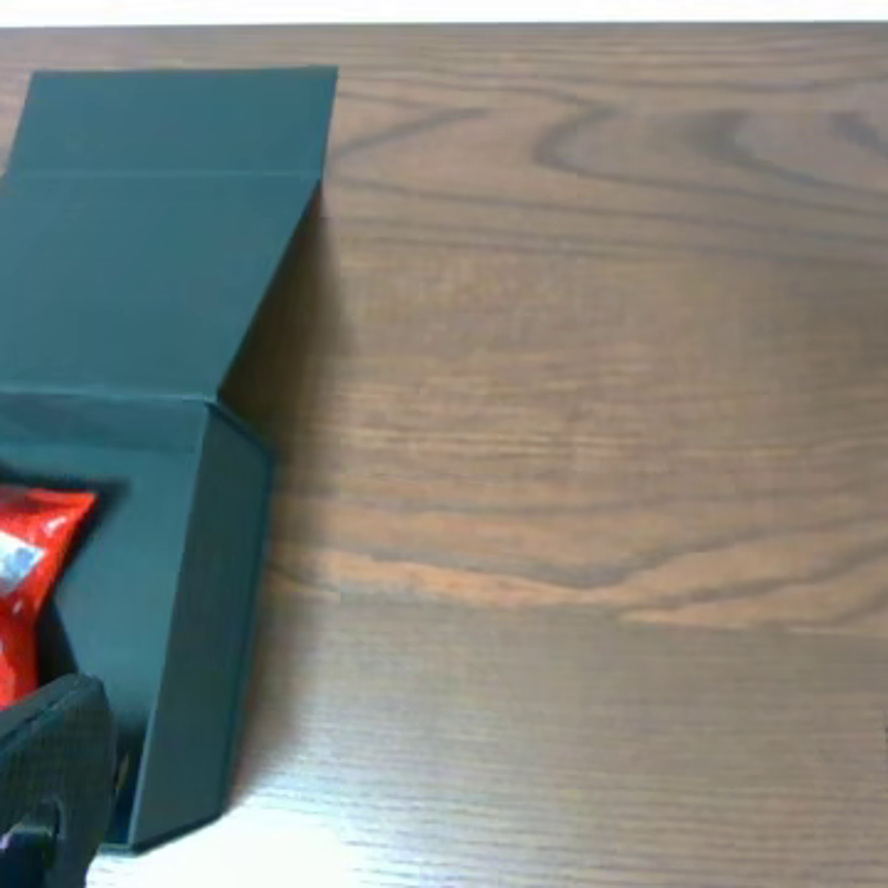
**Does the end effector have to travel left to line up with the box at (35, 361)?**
Yes.

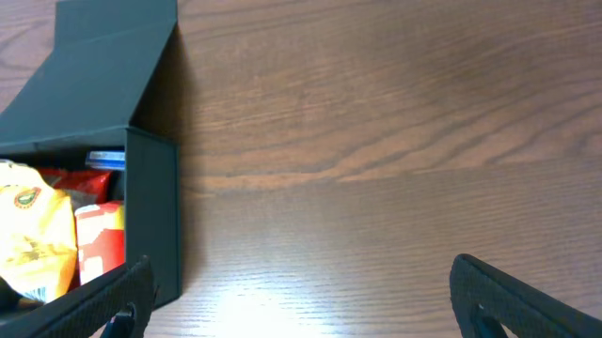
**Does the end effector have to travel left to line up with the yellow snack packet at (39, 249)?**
Yes.

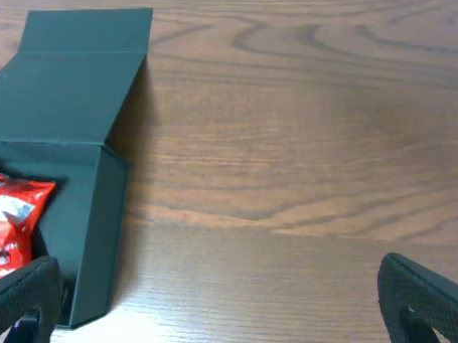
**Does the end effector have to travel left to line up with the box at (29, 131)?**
Yes.

